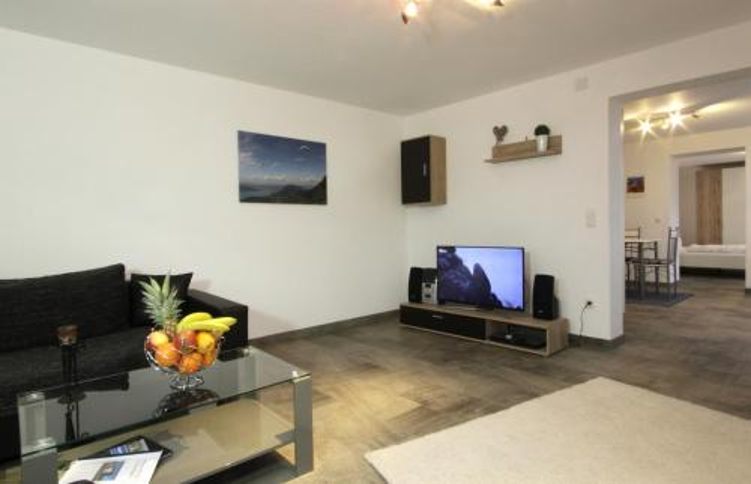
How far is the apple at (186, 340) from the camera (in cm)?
193.4
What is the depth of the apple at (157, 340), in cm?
195.8
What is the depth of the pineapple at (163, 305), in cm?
207.0
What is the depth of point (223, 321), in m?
2.13
